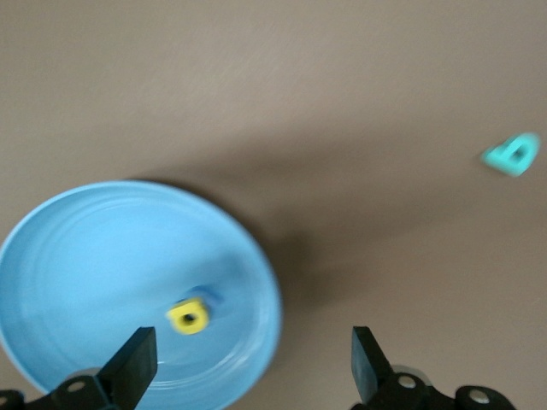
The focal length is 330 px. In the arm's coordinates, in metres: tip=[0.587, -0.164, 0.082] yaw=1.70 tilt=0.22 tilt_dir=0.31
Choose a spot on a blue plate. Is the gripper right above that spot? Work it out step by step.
Blue plate: at (107, 255)
Where the gripper would land: (257, 270)
Offset right in the picture ~ -0.108 m
Offset up in the picture ~ 0.007 m
Picture right, in the arm's axes = (cos(yaw), sin(yaw)) = (cos(1.70), sin(1.70)) = (-0.129, 0.992)
Picture up, in the arm's axes = (-sin(yaw), cos(yaw)) = (-0.992, -0.129)
Move = offset right * picture right + offset up * picture up = -0.108 * (-0.129, 0.992) + 0.007 * (-0.992, -0.129) = (0.007, -0.108) m
Target = tip + move = (0.587, -0.164) + (0.007, -0.108) = (0.594, -0.272) m
Distance to move = sqrt(0.007**2 + (-0.108)**2) = 0.108 m
Lined up (within 0.02 m)? 0.108 >= 0.02, so no
